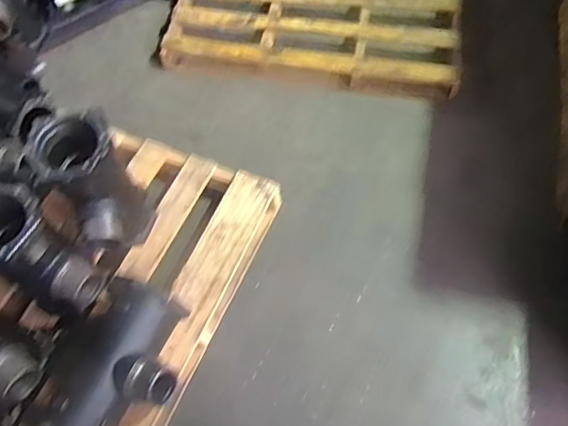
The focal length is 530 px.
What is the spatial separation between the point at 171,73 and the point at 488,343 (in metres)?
1.473

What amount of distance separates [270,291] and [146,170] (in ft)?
1.890

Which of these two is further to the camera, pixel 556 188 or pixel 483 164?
pixel 483 164

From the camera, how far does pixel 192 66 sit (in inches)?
79.44

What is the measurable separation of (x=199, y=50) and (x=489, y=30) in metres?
1.198

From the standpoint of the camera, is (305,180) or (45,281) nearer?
(45,281)

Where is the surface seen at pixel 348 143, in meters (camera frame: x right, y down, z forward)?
(0.231, -0.242, 1.868)

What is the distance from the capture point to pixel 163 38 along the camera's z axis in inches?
80.99

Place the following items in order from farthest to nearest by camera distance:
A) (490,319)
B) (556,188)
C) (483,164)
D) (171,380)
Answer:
(483,164), (556,188), (490,319), (171,380)

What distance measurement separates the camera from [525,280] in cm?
160.5

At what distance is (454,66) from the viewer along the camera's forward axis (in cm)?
187.1

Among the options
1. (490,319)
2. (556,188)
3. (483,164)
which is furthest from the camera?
(483,164)

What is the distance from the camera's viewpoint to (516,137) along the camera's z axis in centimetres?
191.0

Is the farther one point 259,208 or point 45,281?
point 259,208

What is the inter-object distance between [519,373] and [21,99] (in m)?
1.681

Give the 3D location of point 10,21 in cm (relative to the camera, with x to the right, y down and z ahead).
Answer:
(-89.9, -63.0, 183.7)

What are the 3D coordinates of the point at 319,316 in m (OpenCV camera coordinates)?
(0.109, 0.307, 1.557)

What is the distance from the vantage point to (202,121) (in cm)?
196.6

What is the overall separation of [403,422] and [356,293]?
389mm

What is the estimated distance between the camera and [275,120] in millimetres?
1925

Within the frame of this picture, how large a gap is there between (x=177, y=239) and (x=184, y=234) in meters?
0.025

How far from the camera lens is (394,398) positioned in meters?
1.450

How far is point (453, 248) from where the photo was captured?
1693 millimetres
